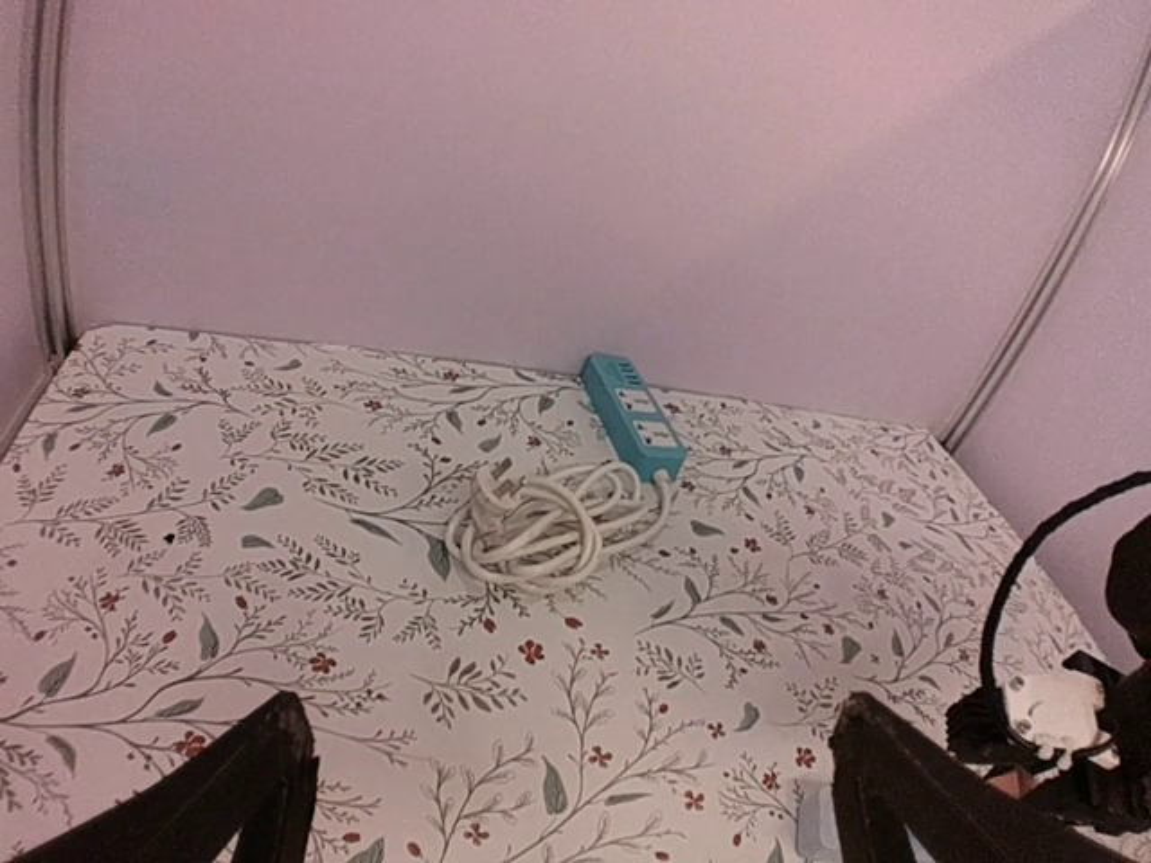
Seen from the camera, the teal power strip lies at a depth of 53.3 cm.
The teal power strip measures 5.7 cm across.
